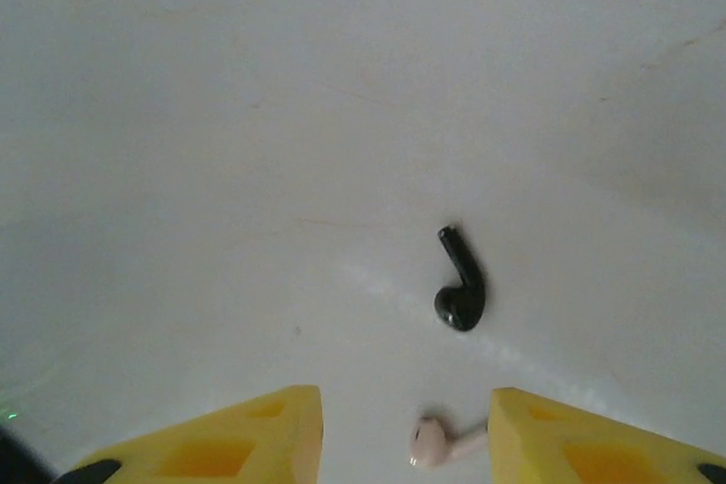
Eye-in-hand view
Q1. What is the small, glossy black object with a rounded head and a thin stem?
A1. An earbud

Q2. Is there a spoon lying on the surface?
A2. No, there is no spoon on the surface.

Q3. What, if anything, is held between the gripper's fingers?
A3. Nothing, it's open

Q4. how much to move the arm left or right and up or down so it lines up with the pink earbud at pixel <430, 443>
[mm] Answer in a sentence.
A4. The end effector points straight at the pink earbud at pixel <430, 443> after shifting 9 millimetres to the right and 68 millimetres down.

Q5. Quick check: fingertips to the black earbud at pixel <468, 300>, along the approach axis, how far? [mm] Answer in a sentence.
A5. The gripper's remaining advance to be level with the black earbud at pixel <468, 300> is 57 millimetres.

